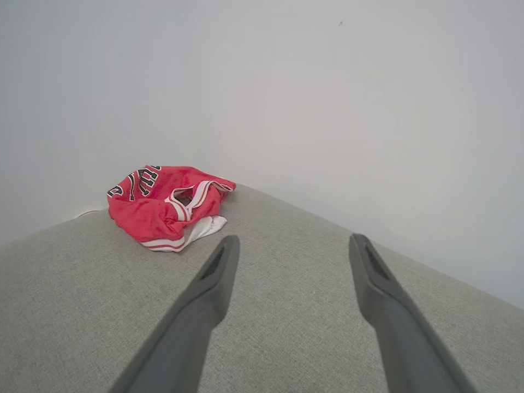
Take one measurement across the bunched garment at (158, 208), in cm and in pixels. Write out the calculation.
Physical size ≈ 16.7 cm
Opposite edges: (108, 207), (219, 210)
Size in pixels = sqrt((219 - 108)^2 + (210 - 207)^2) = 111 px
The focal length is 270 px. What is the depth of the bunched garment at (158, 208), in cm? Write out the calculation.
Depth = focal length * physical size / size in pixels = 270 * 16.7 / 111 = 40.6 cm
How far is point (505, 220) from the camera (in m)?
0.450
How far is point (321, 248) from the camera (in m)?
0.419
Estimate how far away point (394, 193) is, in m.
0.553
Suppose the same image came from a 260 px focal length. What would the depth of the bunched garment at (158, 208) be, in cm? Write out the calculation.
Depth = focal length * physical size / size in pixels = 260 * 16.7 / 111 = 39.1 cm
